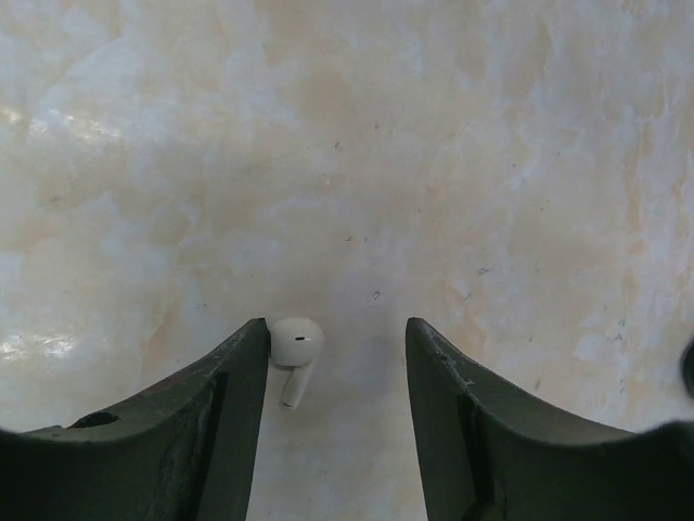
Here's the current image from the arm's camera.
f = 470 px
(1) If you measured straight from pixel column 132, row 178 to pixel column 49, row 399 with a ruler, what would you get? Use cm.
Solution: ~6.8 cm
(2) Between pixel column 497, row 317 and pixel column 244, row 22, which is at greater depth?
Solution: pixel column 497, row 317
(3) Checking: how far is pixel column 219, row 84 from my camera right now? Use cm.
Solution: ~13.7 cm
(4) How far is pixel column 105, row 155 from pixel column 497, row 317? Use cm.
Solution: ~15.0 cm
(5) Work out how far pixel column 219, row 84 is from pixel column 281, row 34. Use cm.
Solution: ~2.4 cm
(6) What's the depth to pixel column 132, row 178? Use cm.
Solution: ~13.2 cm
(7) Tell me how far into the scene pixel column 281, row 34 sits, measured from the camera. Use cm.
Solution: ~14.1 cm
